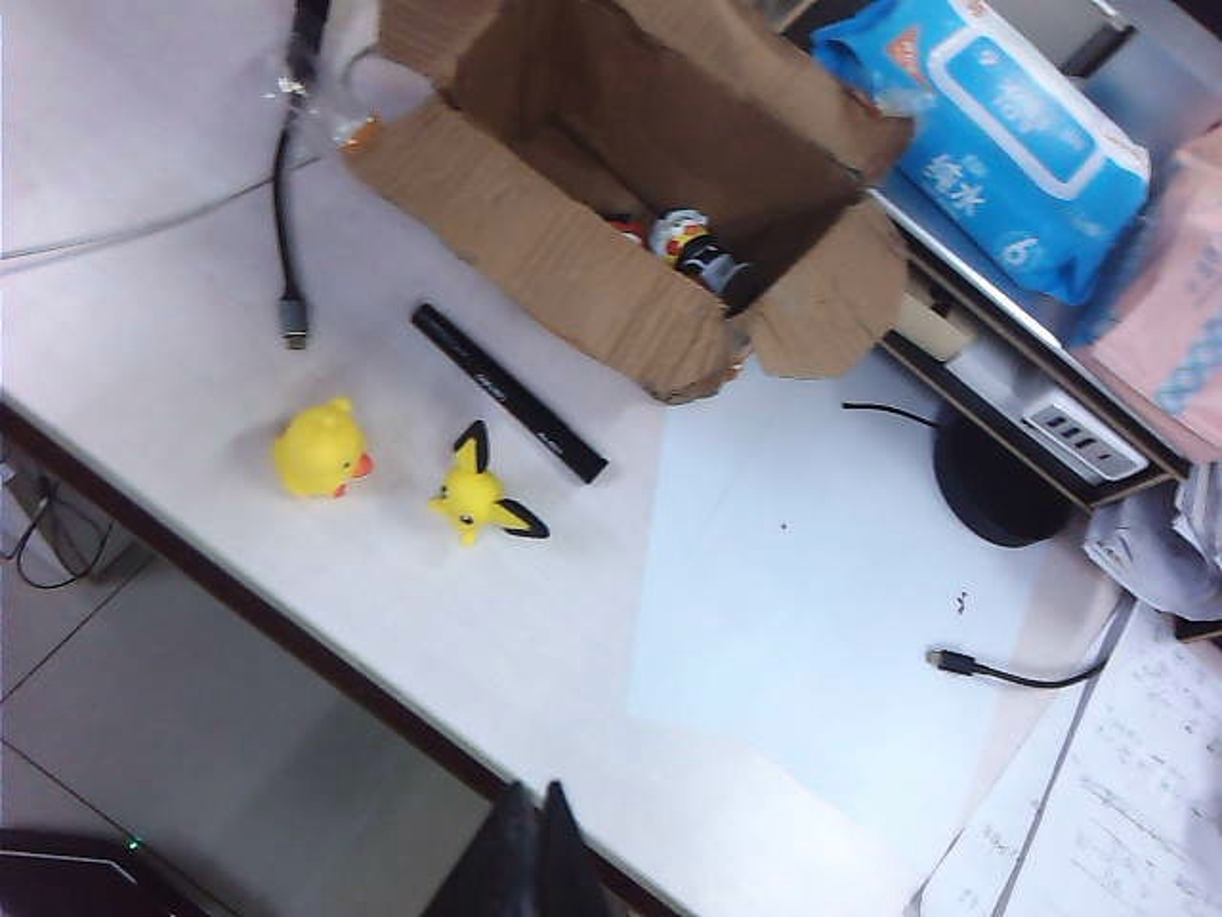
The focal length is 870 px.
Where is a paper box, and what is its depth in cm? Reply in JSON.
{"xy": [554, 222], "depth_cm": 40.8}
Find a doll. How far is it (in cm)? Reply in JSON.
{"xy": [678, 237], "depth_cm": 50.4}
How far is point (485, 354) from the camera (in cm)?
49.7
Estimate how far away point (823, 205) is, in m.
0.461
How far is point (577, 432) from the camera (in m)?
0.513
